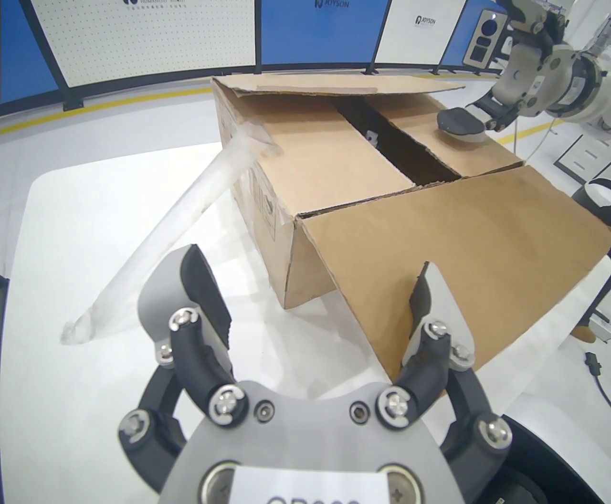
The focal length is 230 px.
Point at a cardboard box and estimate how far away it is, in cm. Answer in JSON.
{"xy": [349, 214], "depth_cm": 15.5}
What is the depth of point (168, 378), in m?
0.08
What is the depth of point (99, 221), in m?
0.32
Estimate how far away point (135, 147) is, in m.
1.36
